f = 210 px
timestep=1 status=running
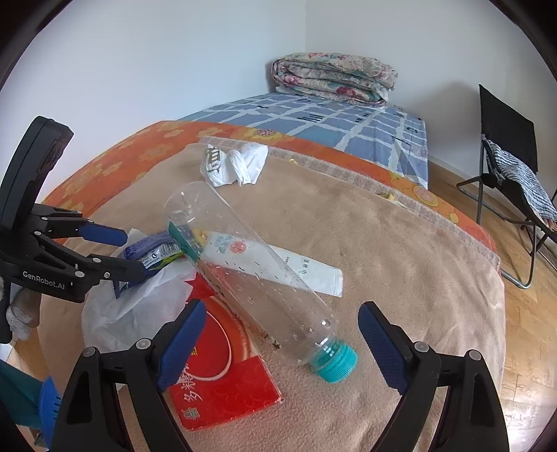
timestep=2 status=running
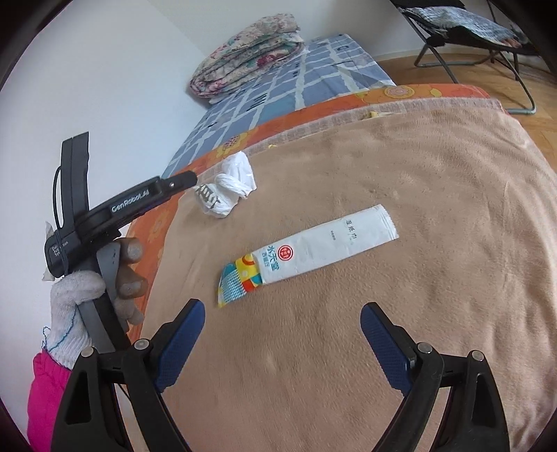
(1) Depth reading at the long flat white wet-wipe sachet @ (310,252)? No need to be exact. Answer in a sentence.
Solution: The depth is 7 inches.
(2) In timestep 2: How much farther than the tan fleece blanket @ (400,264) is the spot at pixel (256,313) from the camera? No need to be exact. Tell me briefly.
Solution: 2 inches farther.
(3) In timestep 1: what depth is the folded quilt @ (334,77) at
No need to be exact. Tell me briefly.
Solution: 36 inches from the camera.
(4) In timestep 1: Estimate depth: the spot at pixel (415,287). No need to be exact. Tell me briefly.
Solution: Roughly 8 inches.
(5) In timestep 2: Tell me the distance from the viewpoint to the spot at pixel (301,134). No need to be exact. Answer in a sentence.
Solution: It's roughly 12 inches from the lens.
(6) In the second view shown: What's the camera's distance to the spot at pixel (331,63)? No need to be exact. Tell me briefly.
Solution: Somewhere near 22 inches.
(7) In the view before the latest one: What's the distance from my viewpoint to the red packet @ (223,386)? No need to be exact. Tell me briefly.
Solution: Roughly 5 inches from the viewpoint.
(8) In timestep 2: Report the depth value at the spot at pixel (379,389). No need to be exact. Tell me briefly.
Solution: 5 inches from the camera.
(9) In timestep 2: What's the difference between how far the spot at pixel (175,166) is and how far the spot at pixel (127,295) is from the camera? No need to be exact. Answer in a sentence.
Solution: The spot at pixel (175,166) sits 25 inches further back.
